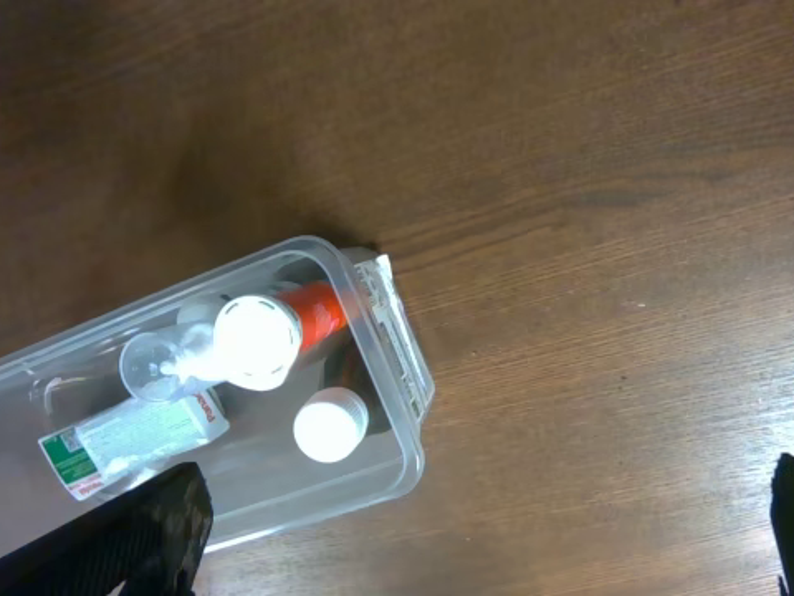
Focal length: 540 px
Q: how far are the fingertips from the white cap at column 333, row 416? Tell me briefly.

The distance from the fingertips to the white cap at column 333, row 416 is 15.8 centimeters.

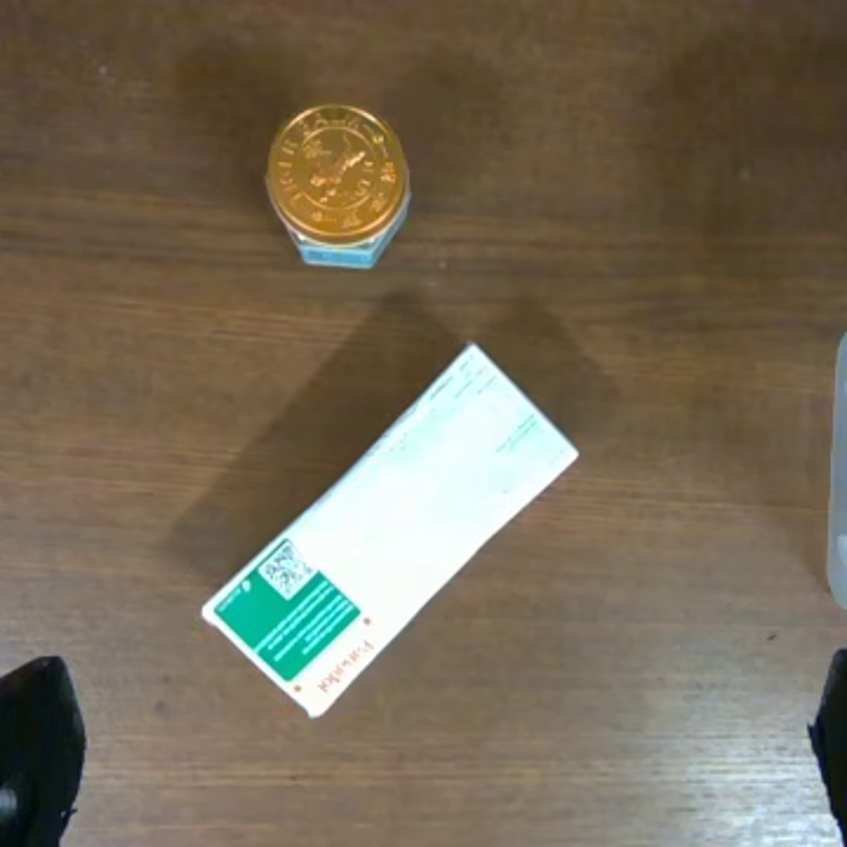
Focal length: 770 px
Q: how far are the fingertips from the gold lid? Tell me briefly.

The distance from the fingertips to the gold lid is 16.6 centimeters.

